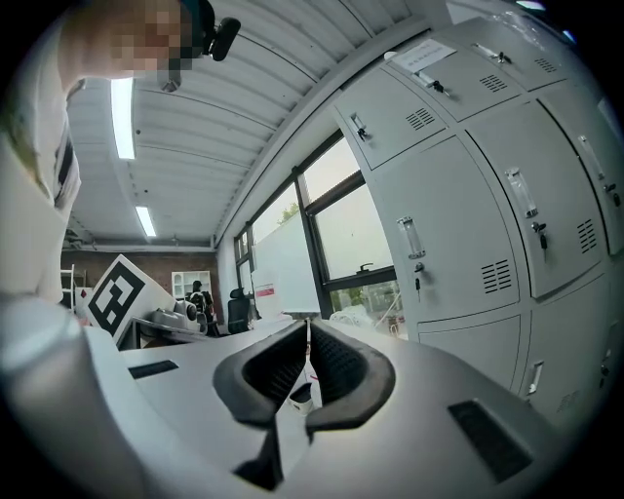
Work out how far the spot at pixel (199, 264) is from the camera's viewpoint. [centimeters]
353.4 centimeters
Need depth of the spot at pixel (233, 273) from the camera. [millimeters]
3346 millimeters
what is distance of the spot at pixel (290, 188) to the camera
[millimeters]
2011 millimeters
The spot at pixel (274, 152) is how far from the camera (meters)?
1.615 meters
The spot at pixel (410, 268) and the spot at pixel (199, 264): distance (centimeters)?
462.3 centimeters
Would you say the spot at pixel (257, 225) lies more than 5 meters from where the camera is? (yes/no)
no
